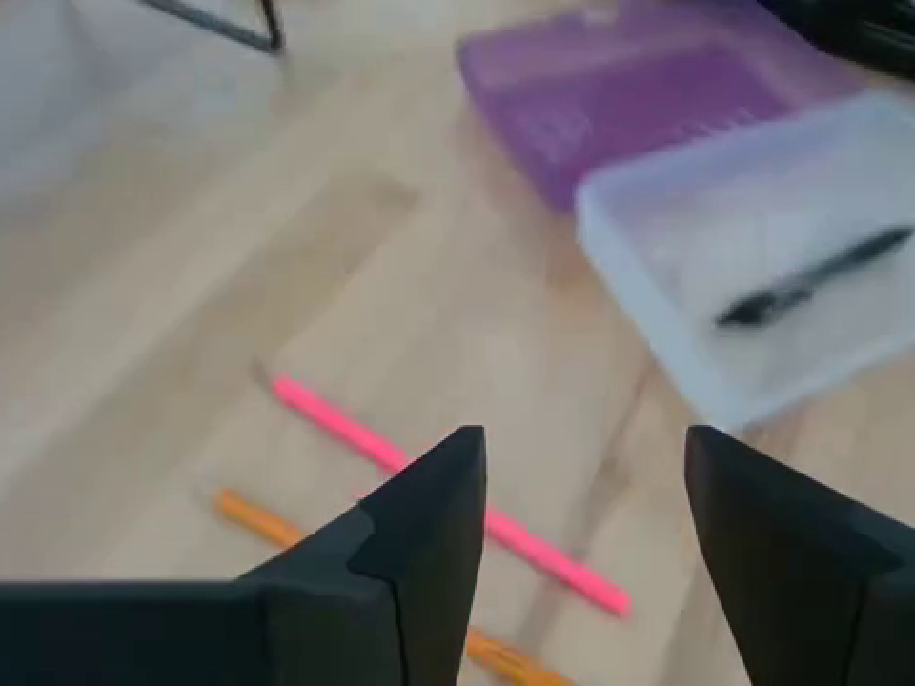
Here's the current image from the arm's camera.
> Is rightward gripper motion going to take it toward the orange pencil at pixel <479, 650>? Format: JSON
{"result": false}
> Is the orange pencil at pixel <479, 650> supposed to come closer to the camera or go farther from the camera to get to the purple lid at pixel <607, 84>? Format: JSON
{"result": "farther"}
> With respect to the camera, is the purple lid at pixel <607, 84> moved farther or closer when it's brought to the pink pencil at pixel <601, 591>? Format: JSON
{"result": "closer"}
